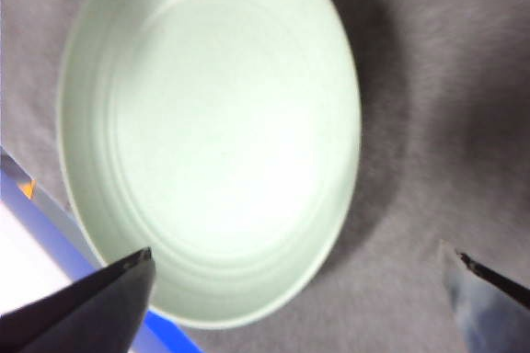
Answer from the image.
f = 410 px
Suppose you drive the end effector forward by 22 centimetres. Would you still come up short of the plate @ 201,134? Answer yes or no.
no
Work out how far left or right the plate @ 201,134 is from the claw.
2.2 inches to the left
